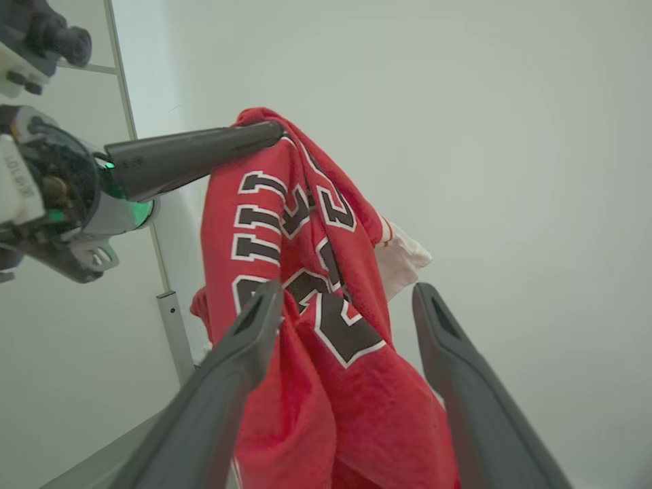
Tell me which of the spot at pixel <274, 100> and the spot at pixel <492, 236> sits nearer to the lens.
The spot at pixel <492, 236>.
Straight-line distance, the spot at pixel <492, 236> to the spot at pixel <515, 371>?
0.244 metres.
Let me check the distance from the spot at pixel <269, 231> to the spot at pixel <343, 351>.
0.068 metres.
is the spot at pixel <437, 115> behind the spot at pixel <269, 231> depth-wise
(Y/N)
Y.
